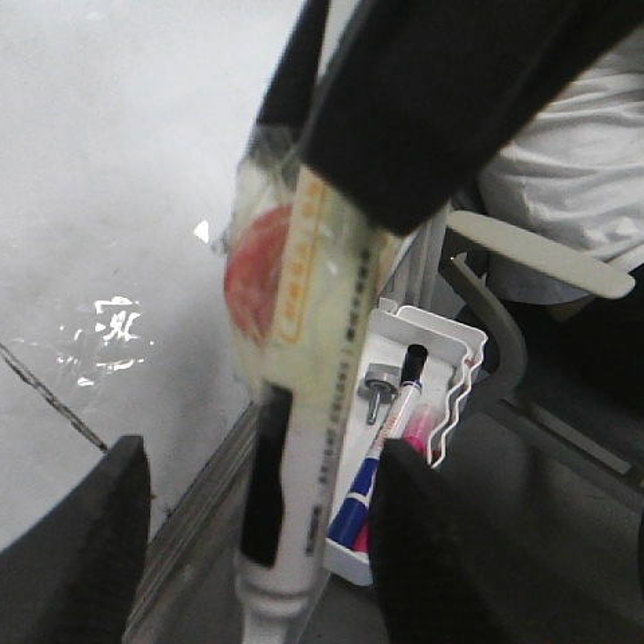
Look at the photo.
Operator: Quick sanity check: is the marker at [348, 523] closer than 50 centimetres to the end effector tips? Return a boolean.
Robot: True
